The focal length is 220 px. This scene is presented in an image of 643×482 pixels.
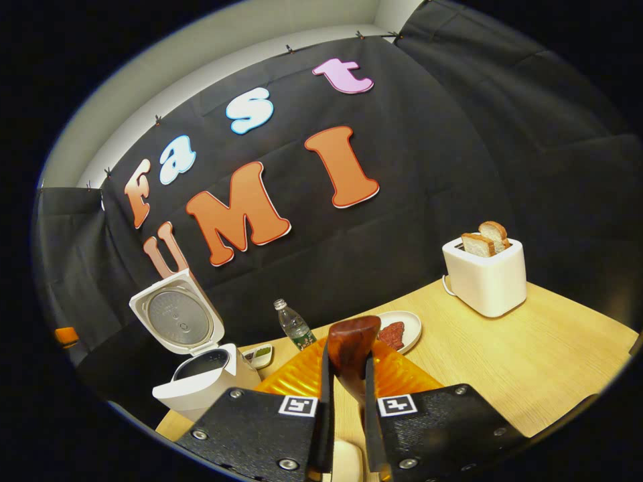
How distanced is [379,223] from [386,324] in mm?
366

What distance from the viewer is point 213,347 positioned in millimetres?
494

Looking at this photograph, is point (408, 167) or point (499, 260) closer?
point (499, 260)

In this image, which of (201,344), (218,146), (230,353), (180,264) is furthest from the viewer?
(180,264)

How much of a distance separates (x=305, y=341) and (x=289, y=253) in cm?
34.9

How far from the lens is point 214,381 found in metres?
0.253

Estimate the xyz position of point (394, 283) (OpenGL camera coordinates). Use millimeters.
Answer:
(260, -172, -721)

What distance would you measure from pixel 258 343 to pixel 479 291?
885mm

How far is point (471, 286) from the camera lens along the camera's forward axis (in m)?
0.373

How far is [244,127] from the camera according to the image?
680mm

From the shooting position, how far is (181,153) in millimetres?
721

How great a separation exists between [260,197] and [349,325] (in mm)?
679

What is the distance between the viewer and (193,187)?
729 millimetres

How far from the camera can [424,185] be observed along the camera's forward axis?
2.120 ft

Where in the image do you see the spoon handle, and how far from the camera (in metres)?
(351, 351), 0.101 metres

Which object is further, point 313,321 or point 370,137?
point 313,321

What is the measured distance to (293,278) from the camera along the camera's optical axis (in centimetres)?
75.3

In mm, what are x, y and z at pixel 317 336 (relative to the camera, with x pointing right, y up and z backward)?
(-22, -376, -682)
